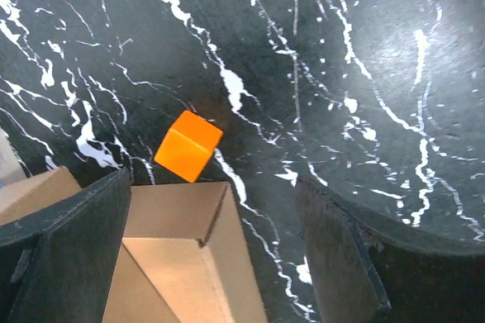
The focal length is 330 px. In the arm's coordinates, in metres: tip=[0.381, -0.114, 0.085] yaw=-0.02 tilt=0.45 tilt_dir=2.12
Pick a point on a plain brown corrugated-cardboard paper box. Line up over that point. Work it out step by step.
Plain brown corrugated-cardboard paper box: pixel (184, 237)
Where the gripper would land: (239, 118)
Offset right in the image ≈ -0.019 m
Offset up in the image ≈ -0.050 m
Image right, in the arm's axes = (cos(yaw), sin(yaw)) = (cos(-0.02), sin(-0.02)) = (1.000, -0.020)
Image up, in the arm's axes = (-sin(yaw), cos(yaw)) = (0.020, 1.000)
Move = offset right × image right + offset up × image up = -0.019 × (1.000, -0.020) + (-0.050) × (0.020, 1.000) = (-0.020, -0.050) m
Target = tip + move = (0.381, -0.114) + (-0.020, -0.050) = (0.361, -0.164) m
Distance to move = √((-0.020)² + (-0.050)²) = 0.054 m
Lined up to begin with (within 0.02 m)? 0.054 ≥ 0.02, so no
